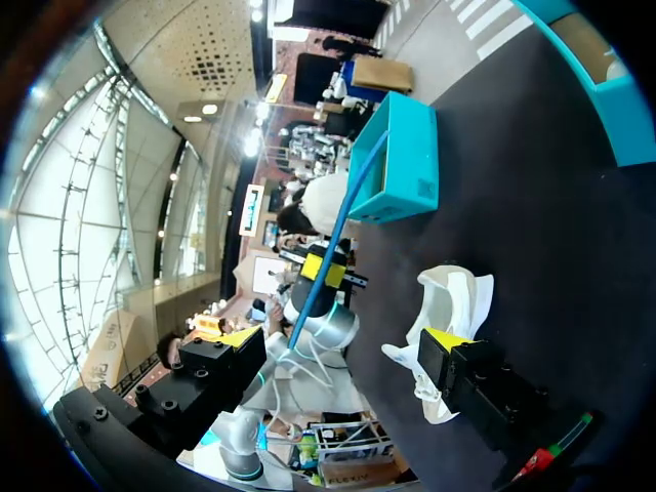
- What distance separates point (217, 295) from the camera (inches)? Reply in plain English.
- The estimated depth of point (217, 295) from the camera is 260 inches.
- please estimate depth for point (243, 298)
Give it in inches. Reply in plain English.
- From the lens, point (243, 298) is about 249 inches away.
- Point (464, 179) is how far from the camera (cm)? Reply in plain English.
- The z-distance from the camera to point (464, 179) is 37 centimetres.
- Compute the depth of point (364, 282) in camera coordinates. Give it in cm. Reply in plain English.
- Point (364, 282) has a depth from the camera of 33 centimetres.
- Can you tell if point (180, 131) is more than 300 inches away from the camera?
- No.
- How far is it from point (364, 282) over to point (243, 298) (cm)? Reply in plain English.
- Measured in 3D, the distance from point (364, 282) to point (243, 298) is 696 centimetres.
